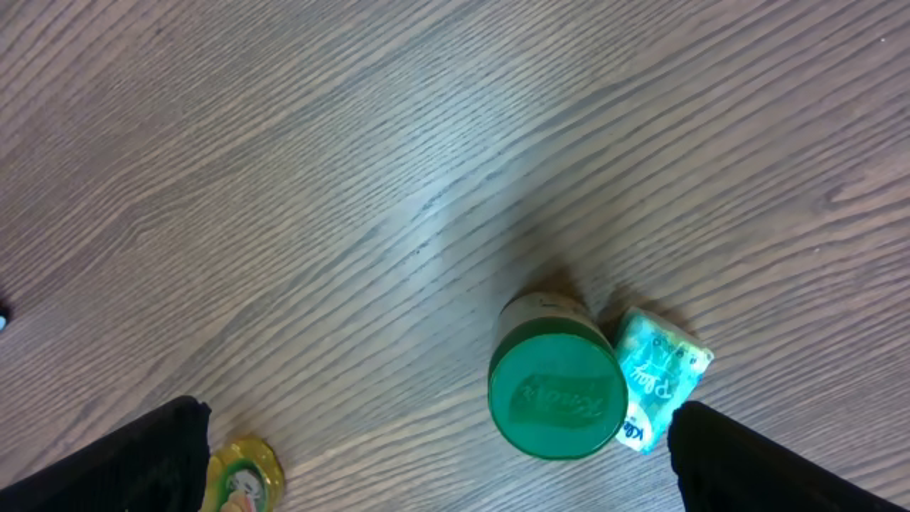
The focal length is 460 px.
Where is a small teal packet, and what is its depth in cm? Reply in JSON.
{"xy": [661, 357], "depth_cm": 26.3}
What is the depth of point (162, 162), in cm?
31.0
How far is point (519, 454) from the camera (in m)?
0.31
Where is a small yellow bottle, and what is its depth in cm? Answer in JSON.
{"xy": [245, 478], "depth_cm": 31.2}
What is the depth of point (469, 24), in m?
0.27
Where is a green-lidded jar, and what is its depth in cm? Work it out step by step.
Pixel: (558, 381)
Endpoints: (489, 376), (622, 376)
Size in the image = 622 - 489 = 133 px
Real size ≈ 6.0 cm
Distance from the camera = focal length × real size / size in the image = 460 × 6.0 / 133 = 20.8 cm
